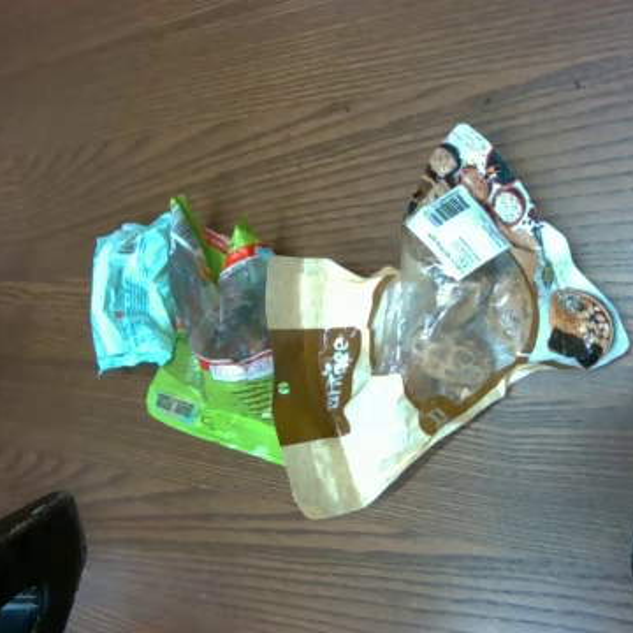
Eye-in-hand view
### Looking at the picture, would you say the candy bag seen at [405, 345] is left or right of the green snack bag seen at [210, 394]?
right

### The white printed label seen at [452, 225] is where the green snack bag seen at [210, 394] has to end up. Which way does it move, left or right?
right

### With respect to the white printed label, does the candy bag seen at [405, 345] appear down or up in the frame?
down

